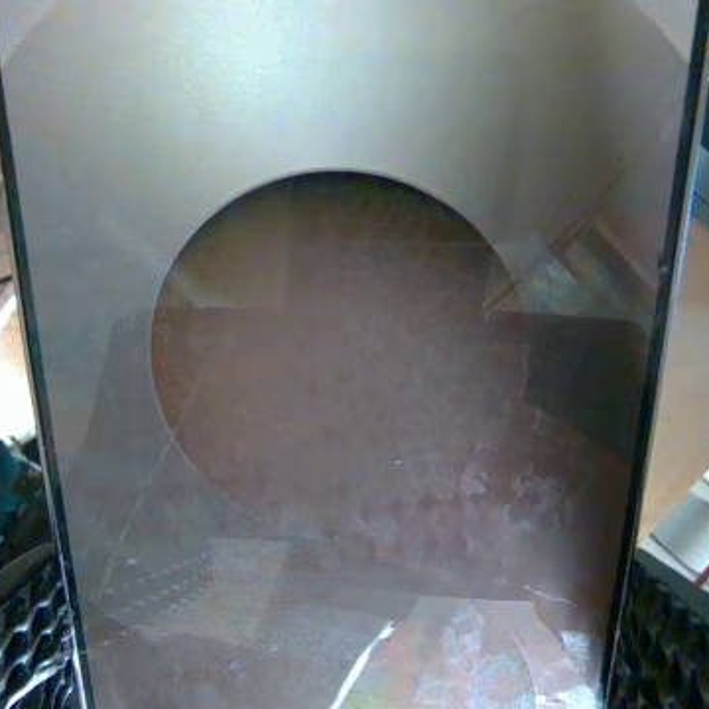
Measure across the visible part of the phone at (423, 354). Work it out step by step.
Actual span ≈ 7.8 cm
Opposite edges: (30, 354), (660, 354)
Span in the image = 660 - 30 = 630 px
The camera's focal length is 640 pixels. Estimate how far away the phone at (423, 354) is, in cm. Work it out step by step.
Depth = focal length * actual span / span in the image = 640 * 7.8 / 630 = 7.9 cm
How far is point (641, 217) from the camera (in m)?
0.074
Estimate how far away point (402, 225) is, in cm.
7.4
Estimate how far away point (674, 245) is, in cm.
7.4
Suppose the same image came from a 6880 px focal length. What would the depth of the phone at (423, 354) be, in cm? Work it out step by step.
Depth = focal length * actual span / span in the image = 6880 * 7.8 / 630 = 85.2 cm
